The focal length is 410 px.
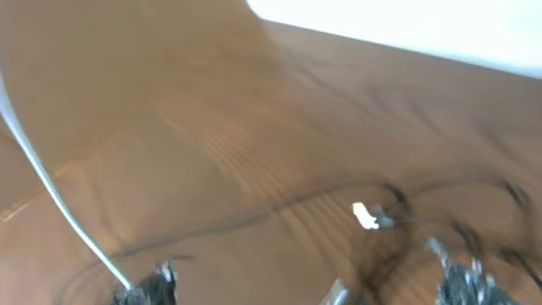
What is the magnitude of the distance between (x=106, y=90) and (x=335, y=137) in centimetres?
58.8

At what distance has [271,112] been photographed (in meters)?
0.712

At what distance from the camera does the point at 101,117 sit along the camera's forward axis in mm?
956

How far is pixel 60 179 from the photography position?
0.925 m

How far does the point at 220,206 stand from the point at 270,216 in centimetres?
9.6

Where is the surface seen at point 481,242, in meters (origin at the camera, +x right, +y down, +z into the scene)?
(0.204, 0.087, 0.385)

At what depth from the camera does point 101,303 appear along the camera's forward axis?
0.586 metres

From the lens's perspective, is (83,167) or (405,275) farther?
(83,167)

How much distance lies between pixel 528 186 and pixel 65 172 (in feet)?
2.938

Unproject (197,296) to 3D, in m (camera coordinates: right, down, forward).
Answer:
(-0.088, 0.177, 0.509)

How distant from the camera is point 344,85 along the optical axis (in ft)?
2.193

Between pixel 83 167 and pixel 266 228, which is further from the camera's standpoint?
pixel 83 167

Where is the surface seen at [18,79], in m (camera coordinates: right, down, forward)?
(-0.502, -0.146, 0.852)

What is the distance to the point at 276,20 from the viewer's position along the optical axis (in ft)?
3.202

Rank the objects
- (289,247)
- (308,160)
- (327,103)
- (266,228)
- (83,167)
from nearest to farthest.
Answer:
(289,247) < (266,228) < (308,160) < (327,103) < (83,167)

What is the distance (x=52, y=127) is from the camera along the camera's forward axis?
2.999ft

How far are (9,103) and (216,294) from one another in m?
0.643

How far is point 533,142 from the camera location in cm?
43.0

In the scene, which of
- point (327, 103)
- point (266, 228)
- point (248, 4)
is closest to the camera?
point (266, 228)

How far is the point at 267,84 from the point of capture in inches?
30.92

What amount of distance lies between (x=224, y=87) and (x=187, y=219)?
33.8 cm

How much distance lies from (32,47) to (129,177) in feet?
1.084

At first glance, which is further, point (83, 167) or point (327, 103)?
point (83, 167)
